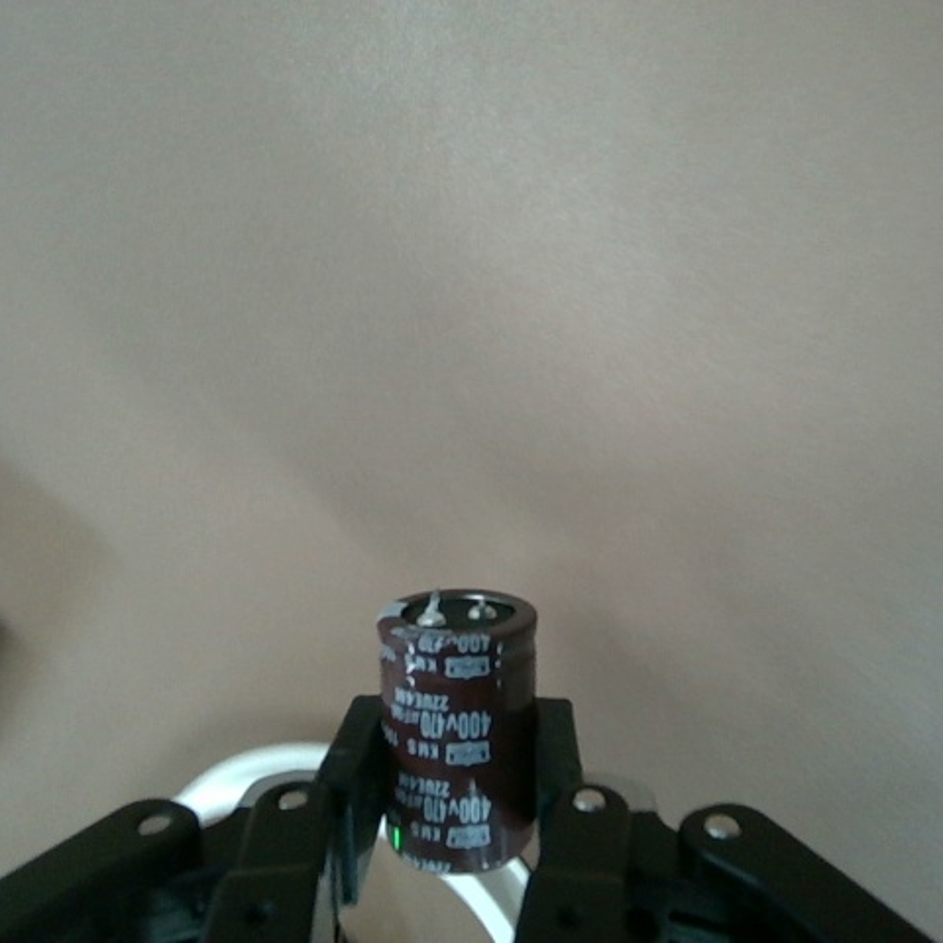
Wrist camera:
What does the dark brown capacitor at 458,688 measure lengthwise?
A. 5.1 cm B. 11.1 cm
A
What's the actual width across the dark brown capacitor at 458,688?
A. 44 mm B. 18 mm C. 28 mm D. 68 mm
C
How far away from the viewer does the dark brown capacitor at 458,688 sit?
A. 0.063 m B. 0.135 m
B
